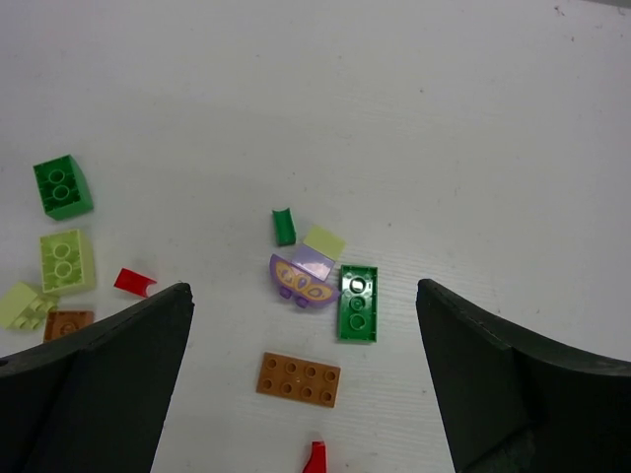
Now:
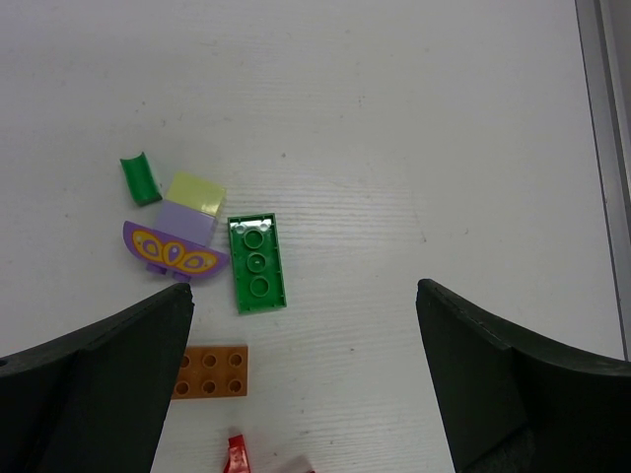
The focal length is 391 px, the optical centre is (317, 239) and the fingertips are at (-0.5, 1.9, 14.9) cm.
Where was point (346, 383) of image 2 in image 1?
[415, 419]
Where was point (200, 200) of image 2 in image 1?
[326, 247]
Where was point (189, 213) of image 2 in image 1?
[317, 255]
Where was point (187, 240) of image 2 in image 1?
[313, 275]
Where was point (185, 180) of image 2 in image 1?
[318, 231]
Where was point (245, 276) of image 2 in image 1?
[348, 312]
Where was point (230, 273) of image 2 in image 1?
[336, 307]
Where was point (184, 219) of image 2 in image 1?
[313, 259]
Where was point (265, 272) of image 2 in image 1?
[363, 312]
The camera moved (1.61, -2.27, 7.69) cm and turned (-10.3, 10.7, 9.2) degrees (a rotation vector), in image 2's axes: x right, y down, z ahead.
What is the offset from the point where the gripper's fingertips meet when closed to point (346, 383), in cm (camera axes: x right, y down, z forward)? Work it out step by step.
Same point in image 1: (415, 419)
Lens distortion: small
Without the rotation = (415, 419) rotated by (10.3, -10.7, -9.2) degrees = (356, 325)
Parallax in y = 325 - 383 = -58 px
Pixels from centre = 325 - 239 = 86 px
Depth = (focal length · move down - pixels from centre · move ahead) / parallax = (391 · (-2.27) - 86 · 7.69) / (-58) = (-887.57 - 661.34) / (-58) = -1548.91 / (-58) = 26.7 cm
Right of the camera = (x - centre x) · depth / focal length = (346 - 317) · 26.7 / 391 = 2.0 cm
Down from the camera = (y - centre y) · depth / focal length = (383 - 239) · 26.7 / 391 = 9.8 cm
Offset = (right, down, depth) - fingertips = (2.0, 9.8, 26.7) - (-0.5, 1.9, 14.9) = (2.5, 7.9, 11.8) cm
Between the fingers? no
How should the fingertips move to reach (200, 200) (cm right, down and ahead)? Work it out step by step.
Same point in image 1: (326, 247)
Lens distortion: small
Without the rotation = (326, 247) rotated by (10.3, -10.7, -9.2) degrees = (248, 180)
Parallax in x = 248 - 200 = 48 px
Pixels from centre = 248 - 317 = -69 px
Depth = (focal length · move right - pixels from centre · move ahead) / parallax = (391 · 1.61 - (-69) · 7.69) / 48 = (629.51 - (-530.61)) / 48 = 1160.12 / 48 = 24.2 cm
Right of the camera = (x - centre x) · depth / focal length = (200 - 317) · 24.2 / 391 = -7.2 cm
Down from the camera = (y - centre y) · depth / focal length = (200 - 239) · 24.2 / 391 = -2.4 cm
Offset = (right, down, depth) - fingertips = (-7.2, -2.4, 24.2) - (-0.5, 1.9, 14.9) = (-6.7, -4.3, 9.3) cm
Between the fingers? no
